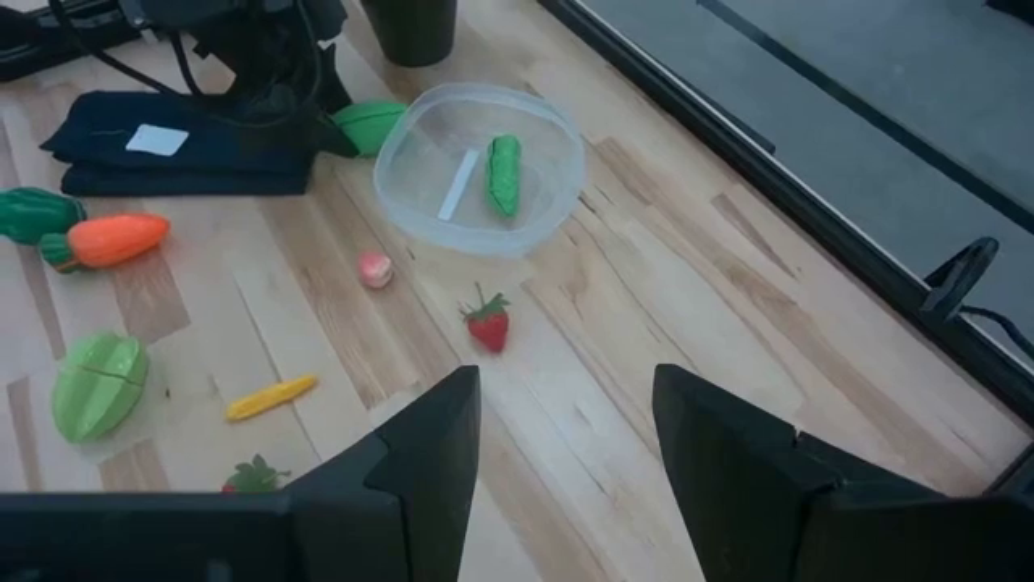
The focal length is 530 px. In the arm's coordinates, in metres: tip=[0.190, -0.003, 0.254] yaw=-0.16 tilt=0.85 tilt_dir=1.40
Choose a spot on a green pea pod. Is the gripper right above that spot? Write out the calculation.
Green pea pod: pixel (504, 151)
Going straight down, the gripper lands at: (526, 516)
Offset right in the image ≈ -0.019 m
Offset up in the image ≈ 0.305 m
Image right, in the arm's axes = (cos(yaw), sin(yaw)) = (cos(-0.16), sin(-0.16)) = (0.987, -0.159)
Image up, in the arm's axes = (-sin(yaw), cos(yaw)) = (0.159, 0.987)
Move = offset right × image right + offset up × image up = -0.019 × (0.987, -0.159) + 0.305 × (0.159, 0.987) = (0.030, 0.304) m
Goal = tip + move = (0.190, -0.003) + (0.030, 0.304) = (0.220, 0.301) m
Length of the move = √(0.030² + 0.304²) = 0.305 m
Lined up (within 0.02 m)? 0.305 ≥ 0.02, so no
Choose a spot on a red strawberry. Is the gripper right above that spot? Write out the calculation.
Red strawberry: pixel (487, 320)
Going straight down, the gripper lands at: (526, 516)
Offset right in the image ≈ -0.030 m
Offset up in the image ≈ 0.136 m
Image right, in the arm's axes = (cos(yaw), sin(yaw)) = (cos(-0.16), sin(-0.16)) = (0.987, -0.159)
Image up, in the arm's axes = (-sin(yaw), cos(yaw)) = (0.159, 0.987)
Move = offset right × image right + offset up × image up = -0.030 × (0.987, -0.159) + 0.136 × (0.159, 0.987) = (-0.008, 0.139) m
Goal = tip + move = (0.190, -0.003) + (-0.008, 0.139) = (0.182, 0.136) m
Length of the move = √((-0.008)² + 0.139²) = 0.139 m
Lined up (within 0.02 m)? 0.139 ≥ 0.02, so no
